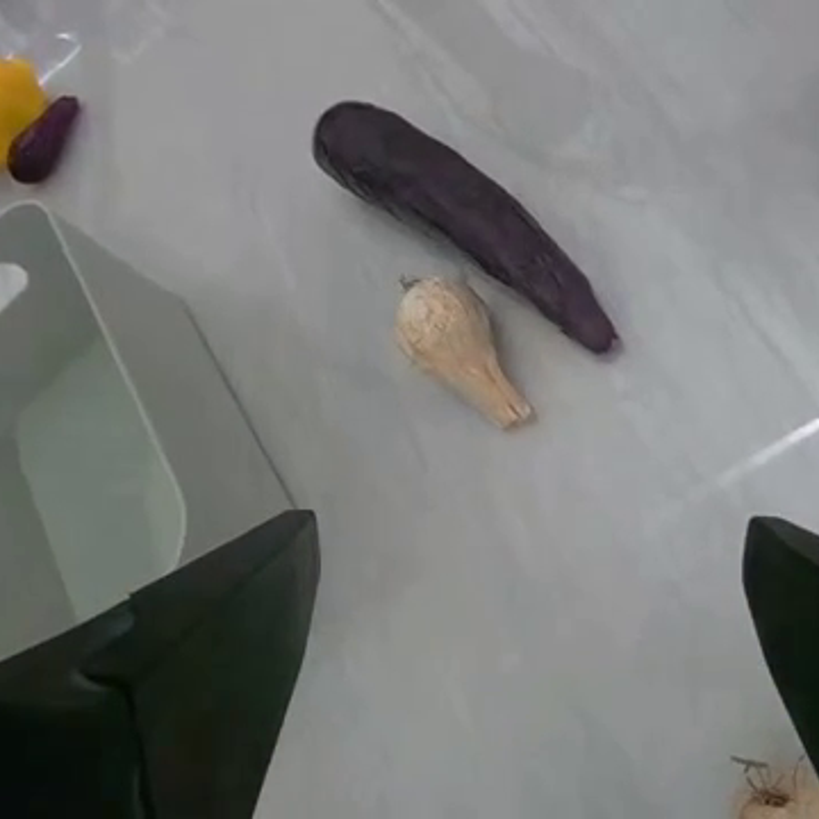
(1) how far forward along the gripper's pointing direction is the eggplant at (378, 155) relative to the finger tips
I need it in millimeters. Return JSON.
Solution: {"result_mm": 224}
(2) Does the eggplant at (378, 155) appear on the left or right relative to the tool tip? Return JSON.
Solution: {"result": "left"}
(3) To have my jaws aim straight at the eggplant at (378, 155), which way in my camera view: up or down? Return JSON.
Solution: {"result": "up"}
